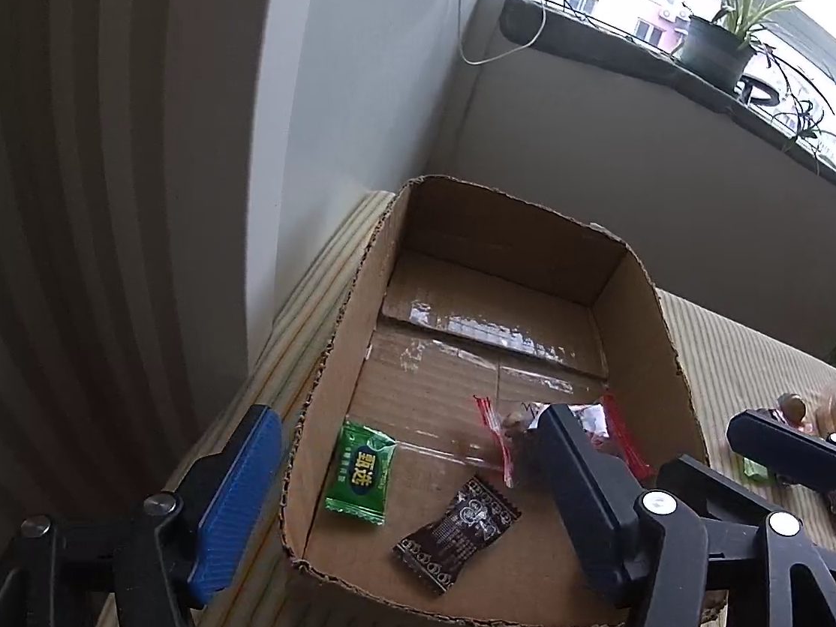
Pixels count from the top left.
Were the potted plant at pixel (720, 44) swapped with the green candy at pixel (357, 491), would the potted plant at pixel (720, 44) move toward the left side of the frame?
yes
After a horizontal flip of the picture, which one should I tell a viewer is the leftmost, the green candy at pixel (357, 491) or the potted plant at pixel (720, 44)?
the potted plant
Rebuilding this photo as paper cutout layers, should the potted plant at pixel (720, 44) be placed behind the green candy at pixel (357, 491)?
yes
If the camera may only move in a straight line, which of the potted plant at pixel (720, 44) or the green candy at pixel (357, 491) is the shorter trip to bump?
the green candy
